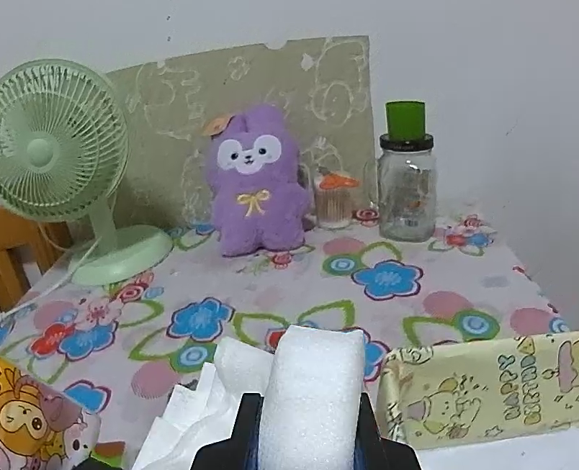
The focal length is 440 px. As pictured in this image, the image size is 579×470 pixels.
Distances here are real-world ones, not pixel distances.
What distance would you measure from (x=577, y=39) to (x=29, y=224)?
3.303ft

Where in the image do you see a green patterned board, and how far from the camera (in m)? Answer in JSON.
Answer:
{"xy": [178, 104], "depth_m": 0.677}

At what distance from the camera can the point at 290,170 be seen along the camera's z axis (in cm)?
61.8

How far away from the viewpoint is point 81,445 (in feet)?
0.389

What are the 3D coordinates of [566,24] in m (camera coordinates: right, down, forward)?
(0.452, -0.373, 0.578)

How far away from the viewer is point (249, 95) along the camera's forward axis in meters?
0.669

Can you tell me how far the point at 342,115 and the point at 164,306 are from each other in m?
0.393

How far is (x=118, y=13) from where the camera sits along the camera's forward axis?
0.613 m

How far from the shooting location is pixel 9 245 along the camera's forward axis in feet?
2.404

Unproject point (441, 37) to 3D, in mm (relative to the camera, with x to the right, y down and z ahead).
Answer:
(231, -315, 615)

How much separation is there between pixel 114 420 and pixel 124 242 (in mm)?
365

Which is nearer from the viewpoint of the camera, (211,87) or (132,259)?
(132,259)

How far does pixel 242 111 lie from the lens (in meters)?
0.678

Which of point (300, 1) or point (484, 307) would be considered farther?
point (300, 1)

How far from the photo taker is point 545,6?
571mm

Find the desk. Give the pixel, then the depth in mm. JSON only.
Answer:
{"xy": [379, 279], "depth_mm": 509}

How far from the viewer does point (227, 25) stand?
62.5cm

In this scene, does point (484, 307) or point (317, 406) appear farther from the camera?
point (484, 307)

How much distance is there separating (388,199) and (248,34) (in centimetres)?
33.0
